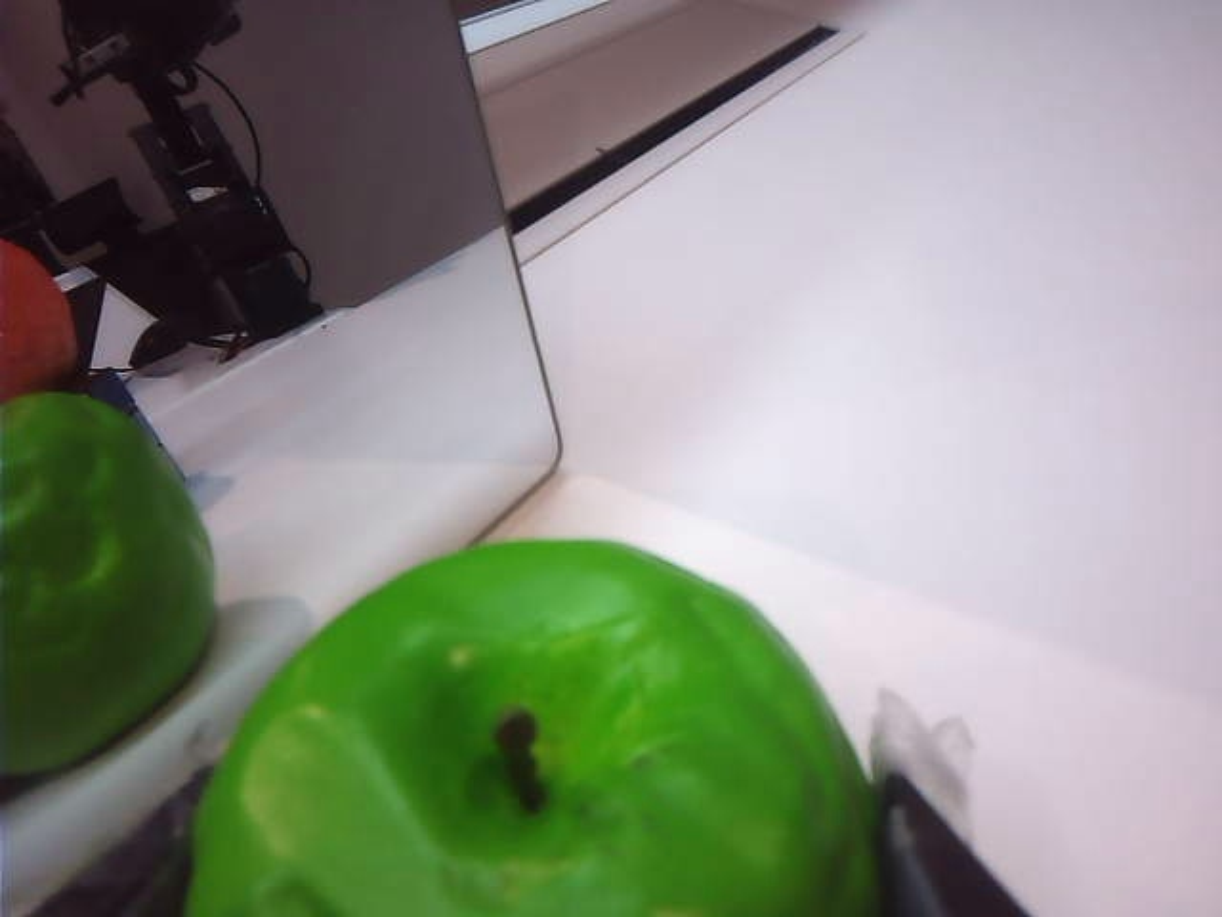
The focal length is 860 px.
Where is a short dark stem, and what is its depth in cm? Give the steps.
Location: (516, 732)
Edge pixels: (513, 709), (525, 810)
Size in pixels = √((525 - 513)² + (810 - 709)²) = 102 px
Physical size ≈ 1.0 cm
Depth = focal length · physical size / size in pixels = 860 · 1.0 / 102 = 8.4 cm
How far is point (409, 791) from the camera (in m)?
0.085
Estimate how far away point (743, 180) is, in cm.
36.3
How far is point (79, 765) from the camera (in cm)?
13.6
